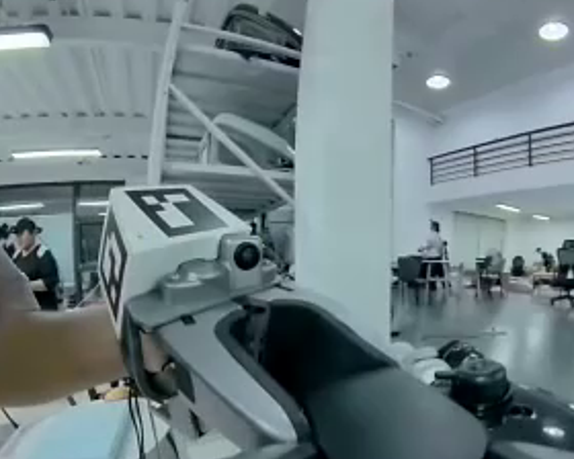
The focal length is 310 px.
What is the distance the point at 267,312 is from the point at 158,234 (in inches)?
3.10

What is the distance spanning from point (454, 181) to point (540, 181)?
2130mm

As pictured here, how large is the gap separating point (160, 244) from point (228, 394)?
0.096 meters

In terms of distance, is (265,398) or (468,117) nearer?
(265,398)

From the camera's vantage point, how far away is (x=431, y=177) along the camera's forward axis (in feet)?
23.908

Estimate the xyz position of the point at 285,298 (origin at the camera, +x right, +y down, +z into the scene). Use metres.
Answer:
(-0.002, 0.043, 0.198)

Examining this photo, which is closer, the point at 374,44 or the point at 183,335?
the point at 183,335

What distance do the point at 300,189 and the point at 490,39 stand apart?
6566 mm

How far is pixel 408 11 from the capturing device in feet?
16.153

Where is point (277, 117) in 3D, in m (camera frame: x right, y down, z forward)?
(-0.065, -0.587, 1.688)

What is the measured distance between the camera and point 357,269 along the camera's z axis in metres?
0.934

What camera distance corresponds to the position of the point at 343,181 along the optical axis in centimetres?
94.4

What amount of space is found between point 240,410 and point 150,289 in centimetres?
9.7

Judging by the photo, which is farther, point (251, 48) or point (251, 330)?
point (251, 48)

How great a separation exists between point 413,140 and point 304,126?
7078 millimetres

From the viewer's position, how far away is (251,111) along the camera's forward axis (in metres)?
1.632

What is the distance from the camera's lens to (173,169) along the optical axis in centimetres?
103.2

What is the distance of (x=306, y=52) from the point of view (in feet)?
3.580

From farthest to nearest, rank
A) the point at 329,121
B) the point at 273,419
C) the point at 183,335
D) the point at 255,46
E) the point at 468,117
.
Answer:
the point at 468,117, the point at 255,46, the point at 329,121, the point at 183,335, the point at 273,419

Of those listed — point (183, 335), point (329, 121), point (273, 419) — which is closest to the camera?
point (273, 419)

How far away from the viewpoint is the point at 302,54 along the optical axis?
3.688 ft

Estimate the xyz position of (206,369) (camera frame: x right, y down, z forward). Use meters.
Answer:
(-0.039, 0.060, 0.134)

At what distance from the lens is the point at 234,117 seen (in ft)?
4.038
